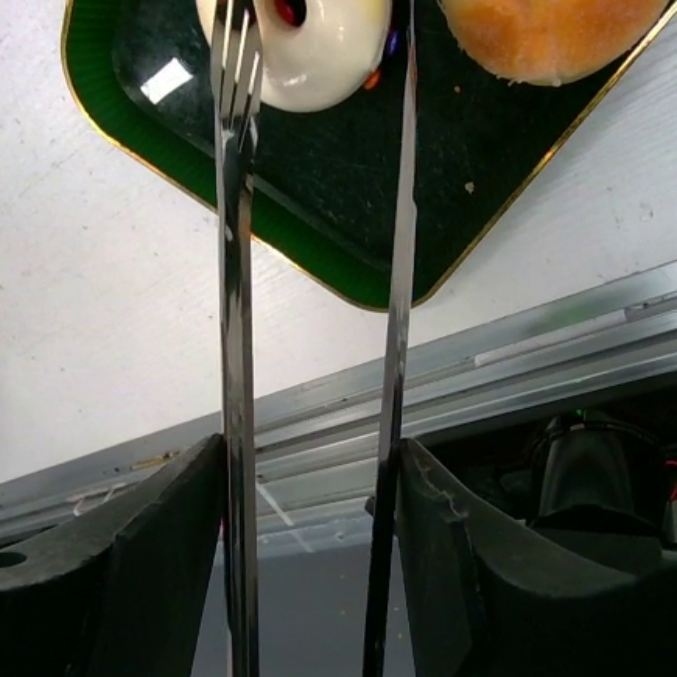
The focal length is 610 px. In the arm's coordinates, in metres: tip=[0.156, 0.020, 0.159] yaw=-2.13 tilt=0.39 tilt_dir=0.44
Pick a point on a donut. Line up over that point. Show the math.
Donut: pixel (304, 47)
Spot straight below the gripper: (437, 215)
Offset right in the image ≈ -0.046 m
Offset up in the image ≈ 0.067 m
Image right, in the arm's axes = (cos(yaw), sin(yaw)) = (cos(-2.13), sin(-2.13)) = (-0.531, -0.848)
Image up, in the arm's axes = (-sin(yaw), cos(yaw)) = (0.848, -0.531)
Move = offset right × image right + offset up × image up = -0.046 × (-0.531, -0.848) + 0.067 × (0.848, -0.531) = (0.081, 0.003) m
Goal = tip + move = (0.156, 0.020) + (0.081, 0.003) = (0.237, 0.023) m
Distance to move = √(0.081² + 0.003²) = 0.081 m
Lined up already (within 0.02 m)? 0.081 ≥ 0.02, so no
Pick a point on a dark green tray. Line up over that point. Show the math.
Dark green tray: pixel (459, 171)
Spot straight below the gripper: (437, 215)
Offset right in the image ≈ 0.008 m
Offset up in the image ≈ 0.020 m
Image right, in the arm's axes = (cos(yaw), sin(yaw)) = (cos(-2.13), sin(-2.13)) = (-0.531, -0.848)
Image up, in the arm's axes = (-sin(yaw), cos(yaw)) = (0.848, -0.531)
Move = offset right × image right + offset up × image up = 0.008 × (-0.531, -0.848) + 0.020 × (0.848, -0.531) = (0.013, -0.017) m
Goal = tip + move = (0.156, 0.020) + (0.013, -0.017) = (0.169, 0.003) m
Distance to move = √(0.013² + (-0.017)²) = 0.021 m
Lined up already (within 0.02 m)? 0.021 ≥ 0.02, so no
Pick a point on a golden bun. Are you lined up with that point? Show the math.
Golden bun: pixel (545, 31)
Spot straight below the gripper: (437, 215)
Offset right in the image ≈ 0.032 m
Offset up in the image ≈ 0.078 m
Image right, in the arm's axes = (cos(yaw), sin(yaw)) = (cos(-2.13), sin(-2.13)) = (-0.531, -0.848)
Image up, in the arm's axes = (-sin(yaw), cos(yaw)) = (0.848, -0.531)
Move = offset right × image right + offset up × image up = 0.032 × (-0.531, -0.848) + 0.078 × (0.848, -0.531) = (0.049, -0.069) m
Goal = tip + move = (0.156, 0.020) + (0.049, -0.069) = (0.205, -0.049) m
Distance to move = √(0.049² + (-0.069)²) = 0.085 m
Lined up (within 0.02 m)? 0.085 ≥ 0.02, so no
